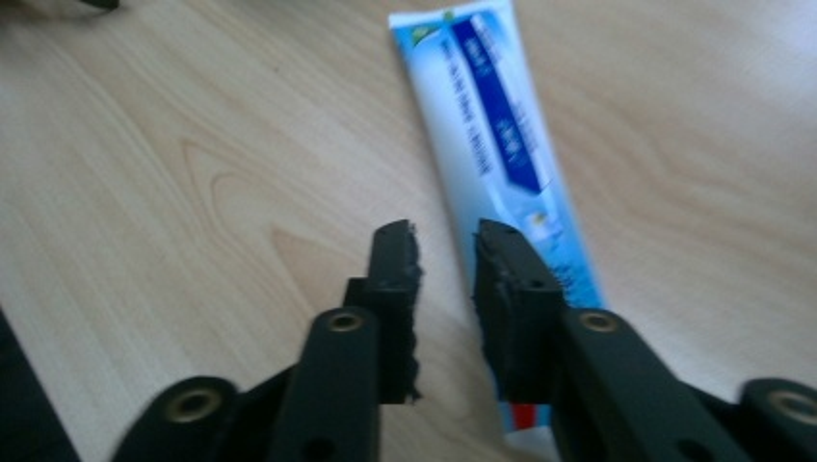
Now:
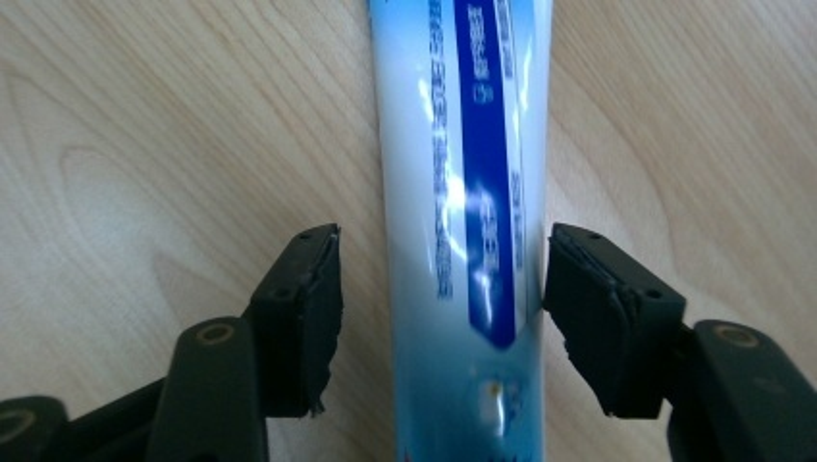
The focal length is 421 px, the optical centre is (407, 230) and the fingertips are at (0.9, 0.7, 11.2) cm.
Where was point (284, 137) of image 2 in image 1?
[358, 144]
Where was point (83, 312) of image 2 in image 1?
[222, 279]
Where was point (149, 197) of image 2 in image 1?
[269, 195]
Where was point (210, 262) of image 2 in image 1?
[314, 229]
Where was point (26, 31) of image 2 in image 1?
[196, 120]
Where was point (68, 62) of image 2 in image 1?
[219, 130]
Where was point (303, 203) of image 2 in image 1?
[377, 179]
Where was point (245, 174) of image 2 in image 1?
[334, 169]
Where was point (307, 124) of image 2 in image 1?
[372, 134]
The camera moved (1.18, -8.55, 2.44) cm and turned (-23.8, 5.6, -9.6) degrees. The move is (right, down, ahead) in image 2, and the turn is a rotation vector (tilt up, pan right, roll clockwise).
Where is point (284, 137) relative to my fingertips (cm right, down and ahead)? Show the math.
In image 1: (358, 144)
Lens distortion: small
With the camera's turn undone = (358, 144) rotated by (23.8, -5.6, 9.6) degrees = (336, -85)
Parallax in y = -85 - 137 = -222 px
Pixels from centre = -85 - 230 = -315 px
Depth = (focal length * move down - pixels from centre * move ahead) / parallax = (421 * (-8.55) - (-315) * 2.44) / (-222) = (-3599.55 - (-768.6)) / (-222) = -2830.95 / (-222) = 12.8 cm
Right of the camera = (x - centre x) * depth / focal length = (284 - 407) * 12.8 / 421 = -3.7 cm
Down from the camera = (y - centre y) * depth / focal length = (137 - 230) * 12.8 / 421 = -2.8 cm
Offset = (right, down, depth) - fingertips = (-3.7, -2.8, 12.8) - (0.9, 0.7, 11.2) = (-4.6, -3.5, 1.6) cm
Is that point where the fingertips would close? no
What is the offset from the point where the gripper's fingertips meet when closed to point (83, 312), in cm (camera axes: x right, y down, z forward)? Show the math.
In image 1: (222, 279)
Lens distortion: small
With the camera's turn undone = (222, 279) rotated by (23.8, -5.6, 9.6) degrees = (167, 59)
Parallax in y = 59 - 312 = -253 px
Pixels from centre = 59 - 230 = -171 px
Depth = (focal length * move down - pixels from centre * move ahead) / parallax = (421 * (-8.55) - (-171) * 2.44) / (-253) = (-3599.55 - (-417.24)) / (-253) = -3182.31 / (-253) = 12.6 cm
Right of the camera = (x - centre x) * depth / focal length = (83 - 407) * 12.6 / 421 = -9.7 cm
Down from the camera = (y - centre y) * depth / focal length = (312 - 230) * 12.6 / 421 = 2.5 cm
Offset = (right, down, depth) - fingertips = (-9.7, 2.5, 12.6) - (0.9, 0.7, 11.2) = (-10.6, 1.8, 1.4) cm
Is that point where the fingertips would close? no
